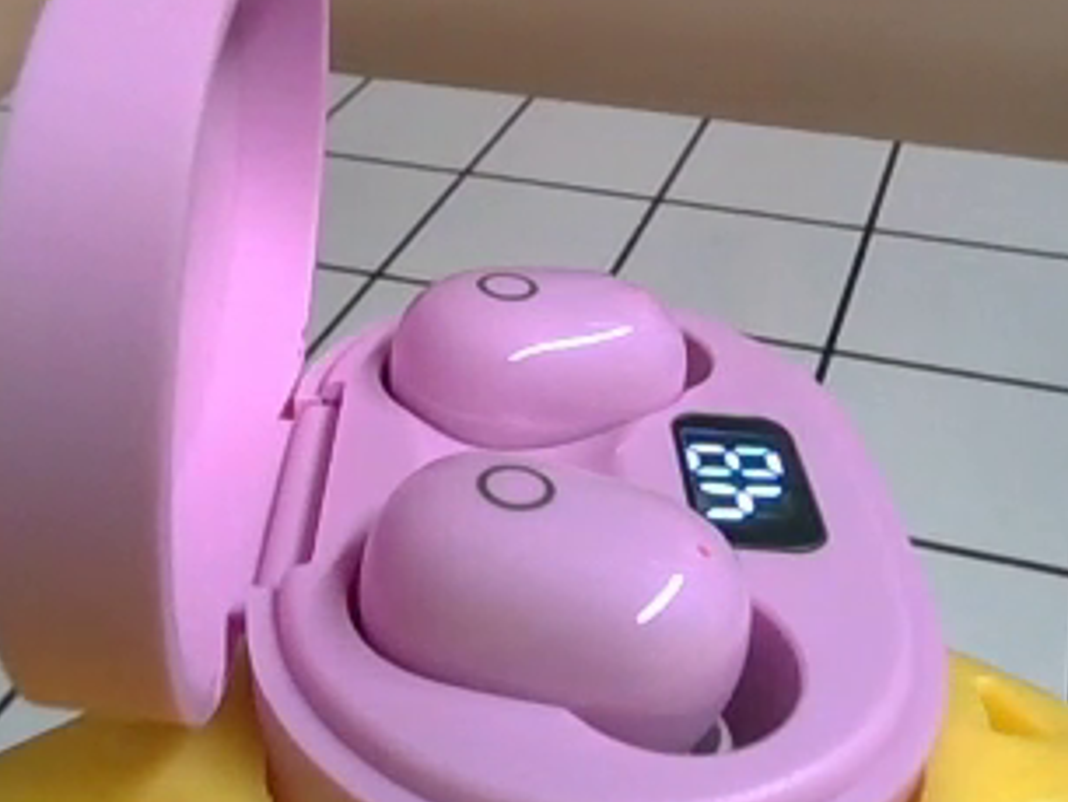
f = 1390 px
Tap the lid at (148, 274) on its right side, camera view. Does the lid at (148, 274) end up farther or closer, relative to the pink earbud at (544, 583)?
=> farther
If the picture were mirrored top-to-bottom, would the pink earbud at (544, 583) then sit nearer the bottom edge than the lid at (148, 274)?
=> no
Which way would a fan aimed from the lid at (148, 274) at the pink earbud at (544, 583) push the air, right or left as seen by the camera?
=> right
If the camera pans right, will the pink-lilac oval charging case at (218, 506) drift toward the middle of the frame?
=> no
